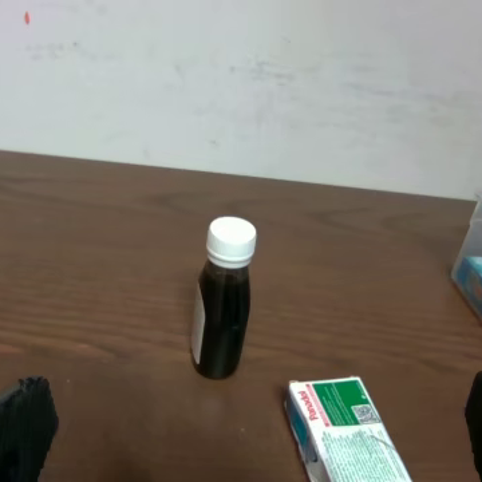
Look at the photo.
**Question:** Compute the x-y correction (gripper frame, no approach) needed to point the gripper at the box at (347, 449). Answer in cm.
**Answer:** 6 centimeters to the right, 14 centimeters down

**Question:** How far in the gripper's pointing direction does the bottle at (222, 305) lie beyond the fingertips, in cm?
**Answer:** 16 centimeters

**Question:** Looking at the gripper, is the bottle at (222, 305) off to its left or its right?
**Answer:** left

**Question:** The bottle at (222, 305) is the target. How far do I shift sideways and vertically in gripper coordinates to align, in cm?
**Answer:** 2 centimeters to the left, 9 centimeters down

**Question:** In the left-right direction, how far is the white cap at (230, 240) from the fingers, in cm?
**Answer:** 1 centimeter to the left

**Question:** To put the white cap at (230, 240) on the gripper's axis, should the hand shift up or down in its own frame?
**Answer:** down

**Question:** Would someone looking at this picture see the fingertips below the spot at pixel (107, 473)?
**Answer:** no

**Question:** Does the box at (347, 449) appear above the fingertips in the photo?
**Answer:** no

